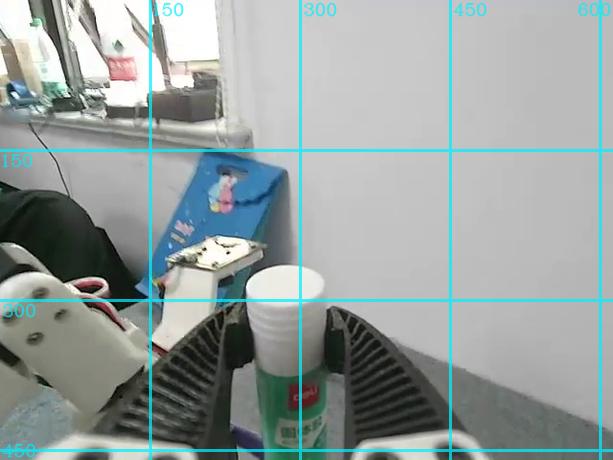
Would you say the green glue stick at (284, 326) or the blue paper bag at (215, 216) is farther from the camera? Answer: The blue paper bag.
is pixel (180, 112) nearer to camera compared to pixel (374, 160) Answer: No.
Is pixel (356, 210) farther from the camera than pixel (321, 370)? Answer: Yes.
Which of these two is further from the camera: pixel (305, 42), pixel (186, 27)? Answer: Pixel (186, 27).
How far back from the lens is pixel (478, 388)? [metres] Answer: 0.519 metres.
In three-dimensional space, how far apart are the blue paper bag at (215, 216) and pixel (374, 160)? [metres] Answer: 0.284 metres.
